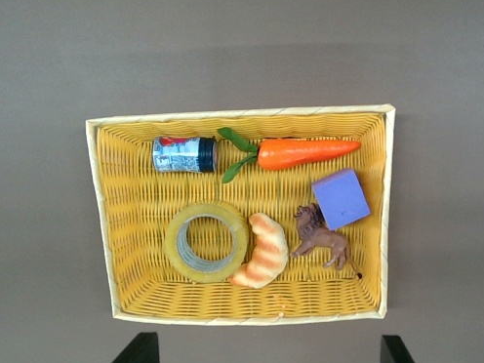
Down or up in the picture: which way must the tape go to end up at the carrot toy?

up

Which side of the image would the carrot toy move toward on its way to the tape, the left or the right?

left

